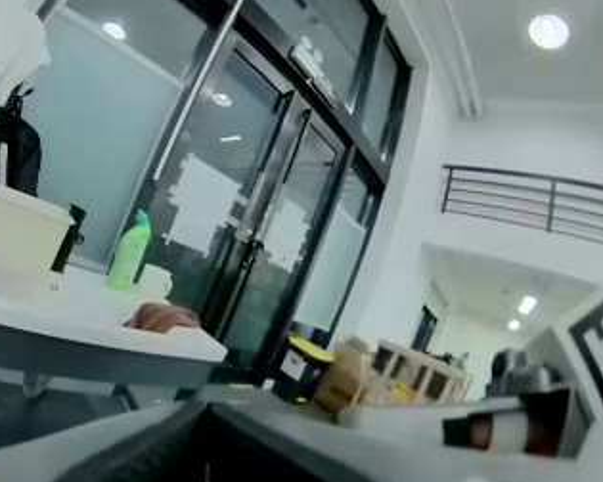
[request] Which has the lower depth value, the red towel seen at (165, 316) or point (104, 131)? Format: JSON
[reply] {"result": "red towel seen at (165, 316)"}
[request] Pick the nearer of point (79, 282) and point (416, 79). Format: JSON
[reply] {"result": "point (79, 282)"}
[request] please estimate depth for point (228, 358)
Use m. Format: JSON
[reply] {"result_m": 2.249}
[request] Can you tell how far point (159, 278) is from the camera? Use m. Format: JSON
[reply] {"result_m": 0.755}
